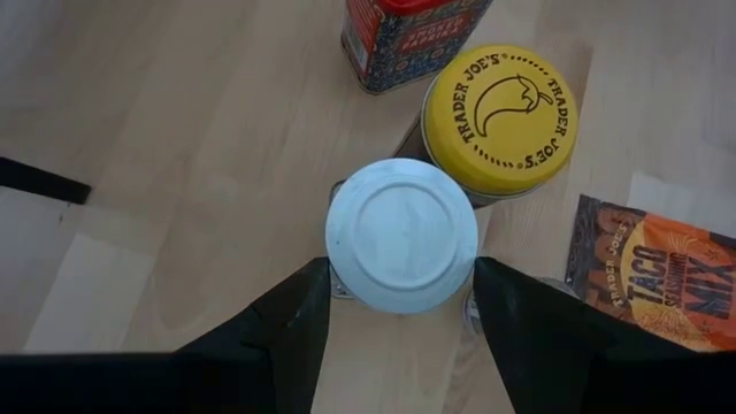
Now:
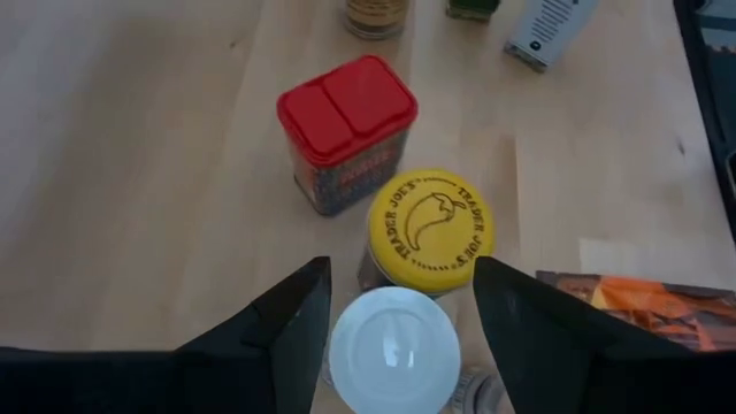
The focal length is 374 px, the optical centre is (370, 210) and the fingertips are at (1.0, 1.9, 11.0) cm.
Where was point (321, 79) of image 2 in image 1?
out of view
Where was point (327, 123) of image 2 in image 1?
out of view
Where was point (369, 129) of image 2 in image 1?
out of view
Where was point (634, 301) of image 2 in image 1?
[674, 244]
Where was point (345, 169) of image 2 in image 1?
[413, 27]
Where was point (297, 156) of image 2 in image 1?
[358, 7]
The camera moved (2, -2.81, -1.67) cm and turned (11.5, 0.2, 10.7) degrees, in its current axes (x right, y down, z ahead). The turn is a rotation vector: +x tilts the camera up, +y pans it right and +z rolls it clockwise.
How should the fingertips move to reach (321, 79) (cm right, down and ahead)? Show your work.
In image 1: out of view, so can't triangulate
Estimated depth ≈ 19.2 cm
Right of the camera = (x - centre x) × depth / focal length = (321 - 370) × 19.2 / 374 = -2.5 cm
Down from the camera = (y - centre y) × depth / focal length = (79 - 210) × 19.2 / 374 = -6.7 cm
Offset = (right, down, depth) - fingertips = (-2.5, -6.7, 19.2) - (1.0, 1.9, 11.0) = (-3.5, -8.6, 8.2) cm
Between the fingers? no
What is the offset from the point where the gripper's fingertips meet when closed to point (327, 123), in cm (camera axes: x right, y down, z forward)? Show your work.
In image 1: out of view, so can't triangulate
Estimated depth ≈ 18.2 cm
Right of the camera = (x - centre x) × depth / focal length = (327 - 370) × 18.2 / 374 = -2.1 cm
Down from the camera = (y - centre y) × depth / focal length = (123 - 210) × 18.2 / 374 = -4.2 cm
Offset = (right, down, depth) - fingertips = (-2.1, -4.2, 18.2) - (1.0, 1.9, 11.0) = (-3.1, -6.1, 7.2) cm
Between the fingers? no
